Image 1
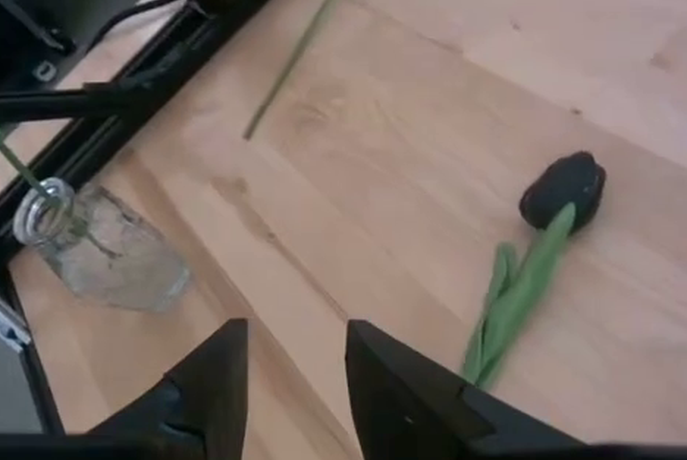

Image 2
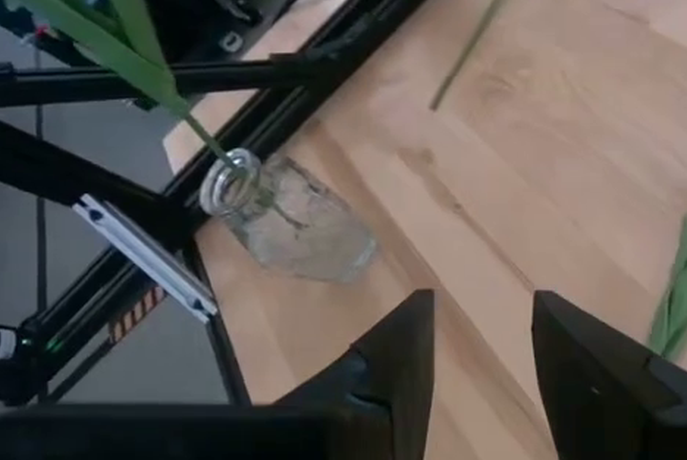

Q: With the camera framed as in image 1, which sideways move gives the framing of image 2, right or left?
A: left
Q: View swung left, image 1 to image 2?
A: yes
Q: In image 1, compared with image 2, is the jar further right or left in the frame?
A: left
